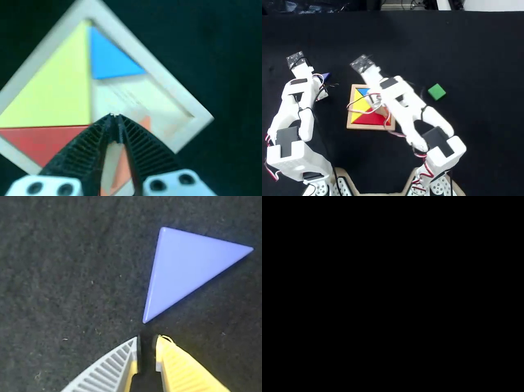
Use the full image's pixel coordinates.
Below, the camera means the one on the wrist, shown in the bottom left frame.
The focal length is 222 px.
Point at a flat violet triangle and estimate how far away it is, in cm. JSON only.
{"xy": [188, 270], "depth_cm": 11.3}
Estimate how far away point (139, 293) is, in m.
0.119
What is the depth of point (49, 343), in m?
0.121
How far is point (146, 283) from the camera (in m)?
0.119
